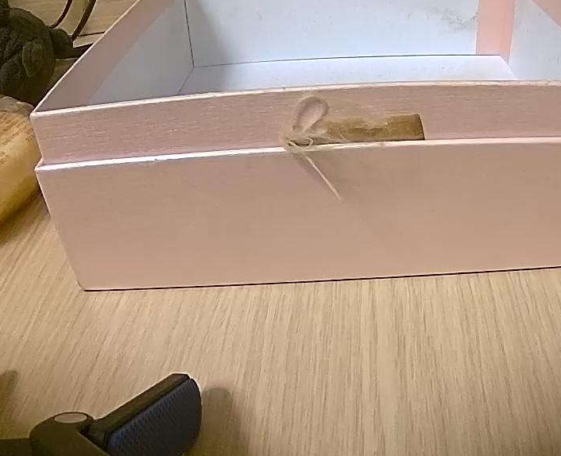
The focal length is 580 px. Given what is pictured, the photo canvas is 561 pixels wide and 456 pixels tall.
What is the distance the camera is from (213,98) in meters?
0.159

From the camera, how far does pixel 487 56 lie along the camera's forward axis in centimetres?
32.8

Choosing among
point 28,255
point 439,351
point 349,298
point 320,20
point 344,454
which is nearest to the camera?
point 344,454

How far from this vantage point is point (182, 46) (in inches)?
12.59

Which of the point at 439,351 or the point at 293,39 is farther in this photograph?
the point at 293,39

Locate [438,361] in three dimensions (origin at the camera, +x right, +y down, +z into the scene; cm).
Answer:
(4.4, 3.8, 16.0)

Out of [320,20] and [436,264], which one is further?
[320,20]

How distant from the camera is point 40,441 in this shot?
0.082 meters

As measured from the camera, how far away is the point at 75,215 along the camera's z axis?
0.185m

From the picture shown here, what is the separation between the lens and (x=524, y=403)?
0.144 meters

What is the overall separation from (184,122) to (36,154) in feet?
0.349

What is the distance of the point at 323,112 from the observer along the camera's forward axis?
15.9cm

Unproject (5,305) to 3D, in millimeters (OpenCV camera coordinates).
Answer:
(-103, 27, 203)

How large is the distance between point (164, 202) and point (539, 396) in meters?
0.121

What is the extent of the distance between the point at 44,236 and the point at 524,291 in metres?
0.186

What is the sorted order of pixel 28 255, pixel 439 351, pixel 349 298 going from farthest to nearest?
1. pixel 28 255
2. pixel 349 298
3. pixel 439 351

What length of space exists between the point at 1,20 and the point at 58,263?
0.537 feet

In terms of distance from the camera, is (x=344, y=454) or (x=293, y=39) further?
(x=293, y=39)

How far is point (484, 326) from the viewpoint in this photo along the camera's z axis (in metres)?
0.169

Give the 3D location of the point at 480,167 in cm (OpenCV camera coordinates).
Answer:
(5.7, -1.8, 16.3)

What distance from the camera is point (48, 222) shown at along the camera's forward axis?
9.54 inches

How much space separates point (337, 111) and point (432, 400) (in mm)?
82

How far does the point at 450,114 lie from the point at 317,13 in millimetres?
194
